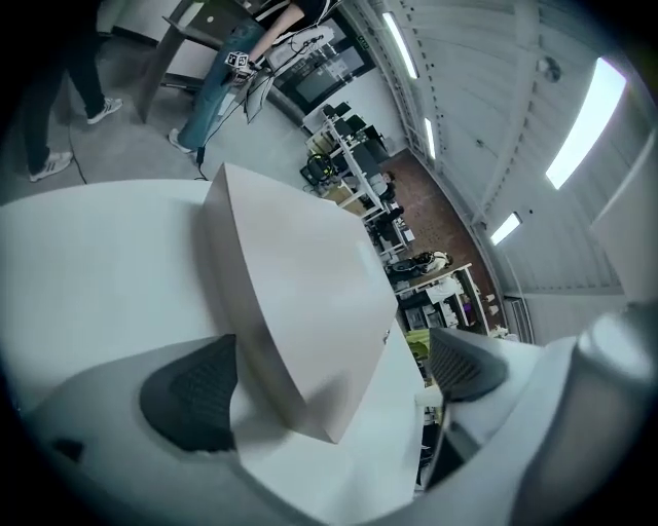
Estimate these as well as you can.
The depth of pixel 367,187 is 1.9 m.
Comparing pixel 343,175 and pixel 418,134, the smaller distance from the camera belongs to pixel 343,175.
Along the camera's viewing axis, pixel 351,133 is 2.3 m out.
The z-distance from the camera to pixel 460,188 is 3.4 m.
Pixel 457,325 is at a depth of 3.0 m.
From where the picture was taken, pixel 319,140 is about 2.9 m away.
